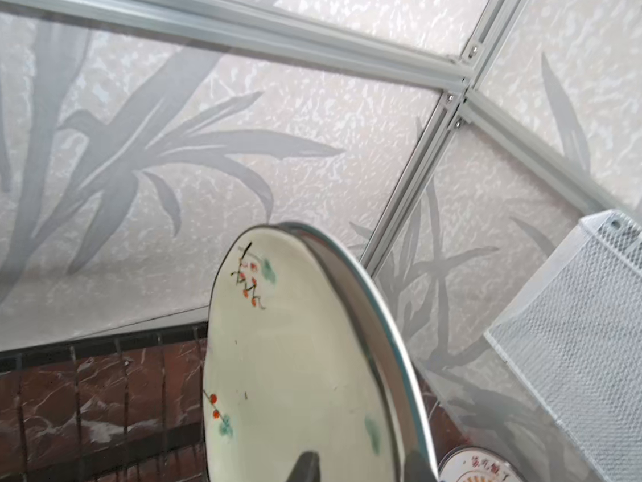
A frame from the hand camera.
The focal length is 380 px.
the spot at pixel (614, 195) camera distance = 41.9 cm
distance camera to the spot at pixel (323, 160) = 54.7 cm
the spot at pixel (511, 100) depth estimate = 51.0 cm
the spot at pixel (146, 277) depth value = 52.8 cm
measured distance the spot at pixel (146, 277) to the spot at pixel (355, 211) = 33.1 cm
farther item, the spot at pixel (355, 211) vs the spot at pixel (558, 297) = The spot at pixel (355, 211)
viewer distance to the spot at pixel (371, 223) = 70.9 cm
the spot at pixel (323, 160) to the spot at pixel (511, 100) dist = 27.3 cm
